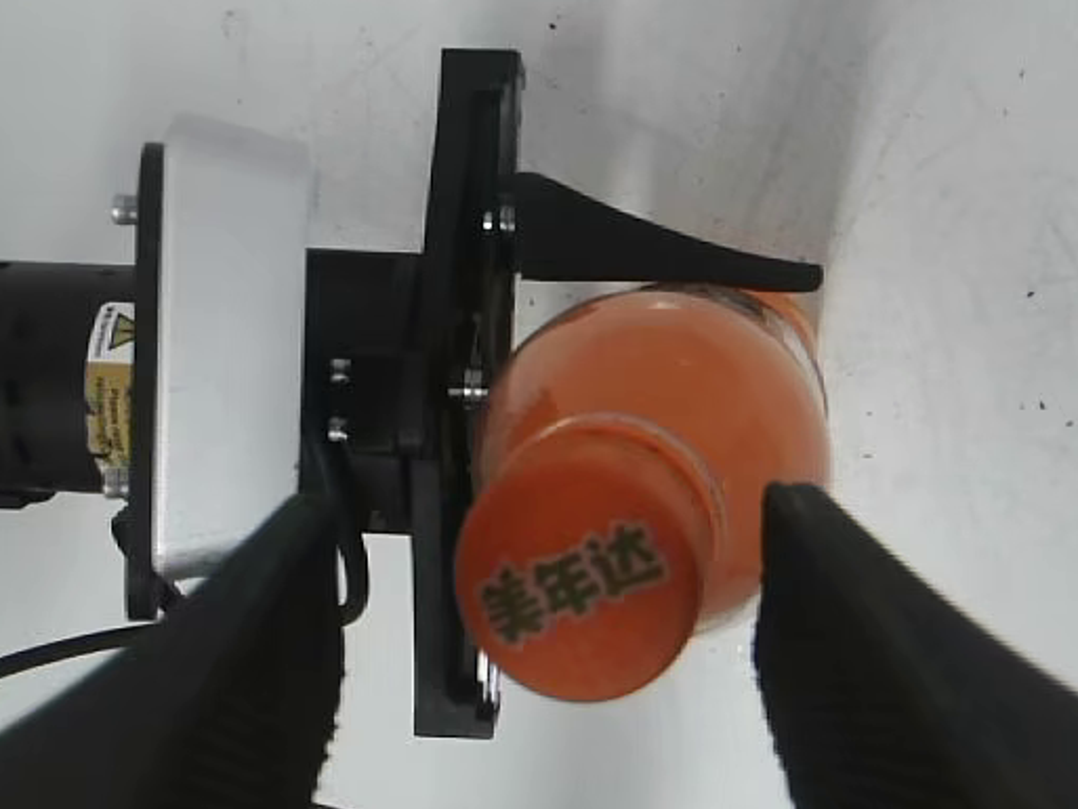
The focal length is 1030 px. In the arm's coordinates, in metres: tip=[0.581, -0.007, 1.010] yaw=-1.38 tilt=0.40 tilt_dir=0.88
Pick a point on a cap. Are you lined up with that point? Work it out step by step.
Cap: pixel (583, 589)
Going straight down, the gripper lands at: (551, 571)
Gap right in the image ≈ 0.005 m
Gap up in the image ≈ 0.002 m
Image right, in the arm's axes = (cos(yaw), sin(yaw)) = (cos(-1.38), sin(-1.38)) = (0.190, -0.982)
Image up, in the arm's axes = (-sin(yaw), cos(yaw)) = (0.982, 0.190)
Move = gap right * image right + gap up * image up = 0.005 * (0.190, -0.982) + 0.002 * (0.982, 0.190) = (0.003, -0.005) m
Target = tip + move = (0.581, -0.007) + (0.003, -0.005) = (0.584, -0.012) m
Distance to move = sqrt(0.003^2 + (-0.005)^2) = 0.006 m
Lined up (within 0.02 m)? 0.006 < 0.02, so yes
